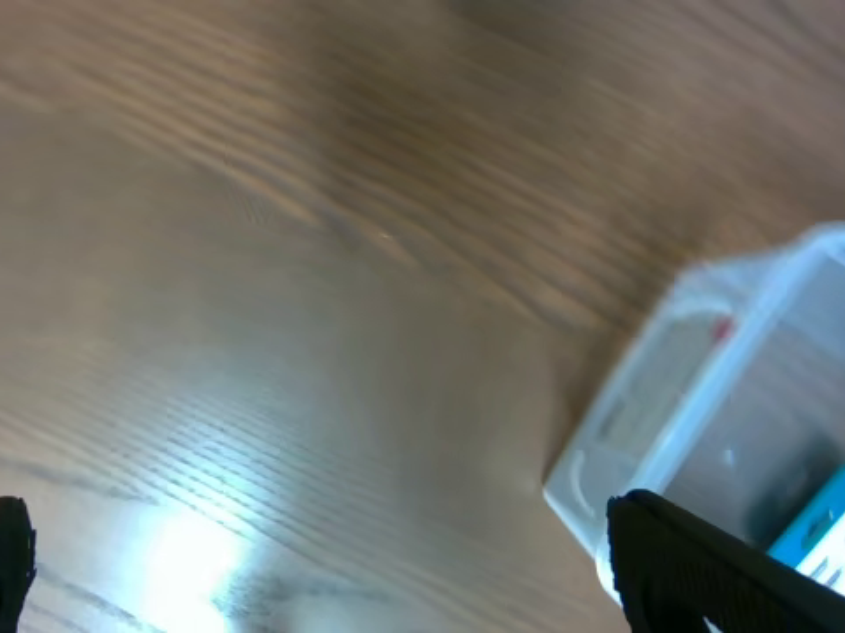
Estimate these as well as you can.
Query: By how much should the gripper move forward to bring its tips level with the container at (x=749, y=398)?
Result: Around 21.2 cm to go.
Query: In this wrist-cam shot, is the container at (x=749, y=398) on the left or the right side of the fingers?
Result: The answer is right.
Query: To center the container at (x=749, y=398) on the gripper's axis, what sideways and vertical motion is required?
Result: The gripper should go 24.4 cm to the right and 12.0 cm down.
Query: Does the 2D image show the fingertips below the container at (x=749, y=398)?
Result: Yes.
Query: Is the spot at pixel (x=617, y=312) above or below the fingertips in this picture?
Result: In the picture, the spot at pixel (x=617, y=312) is above the fingertips.
